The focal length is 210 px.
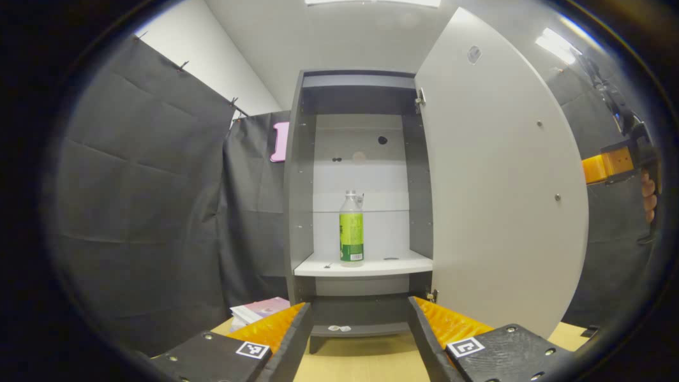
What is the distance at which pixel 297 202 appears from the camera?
0.54 metres

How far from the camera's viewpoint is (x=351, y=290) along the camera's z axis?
0.69m

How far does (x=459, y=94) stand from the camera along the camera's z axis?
12.41 inches

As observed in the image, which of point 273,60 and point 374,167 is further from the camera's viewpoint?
point 273,60

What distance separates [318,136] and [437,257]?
67.7 centimetres

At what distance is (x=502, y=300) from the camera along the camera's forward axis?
7.27 inches

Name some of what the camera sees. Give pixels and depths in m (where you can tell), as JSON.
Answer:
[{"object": "cabinet door", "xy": [501, 180], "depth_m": 0.231}, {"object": "wooden tabletop", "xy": [361, 377]}]

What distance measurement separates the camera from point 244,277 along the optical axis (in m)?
0.99

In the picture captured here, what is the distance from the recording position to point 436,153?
44.6cm

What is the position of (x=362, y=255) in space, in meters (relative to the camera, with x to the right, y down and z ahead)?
(0.061, 0.198, 0.516)

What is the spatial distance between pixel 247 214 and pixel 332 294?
2.364 ft

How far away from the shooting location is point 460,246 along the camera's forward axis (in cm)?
33.7

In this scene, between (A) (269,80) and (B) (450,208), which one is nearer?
(B) (450,208)

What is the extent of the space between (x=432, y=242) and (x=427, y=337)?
19.01 inches

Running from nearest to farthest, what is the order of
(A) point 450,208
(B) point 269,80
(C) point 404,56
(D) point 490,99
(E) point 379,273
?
(D) point 490,99
(A) point 450,208
(E) point 379,273
(C) point 404,56
(B) point 269,80

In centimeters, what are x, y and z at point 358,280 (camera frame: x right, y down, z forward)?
(6.8, 38.5, 68.8)

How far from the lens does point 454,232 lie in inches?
14.40

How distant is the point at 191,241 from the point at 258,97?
2.39m
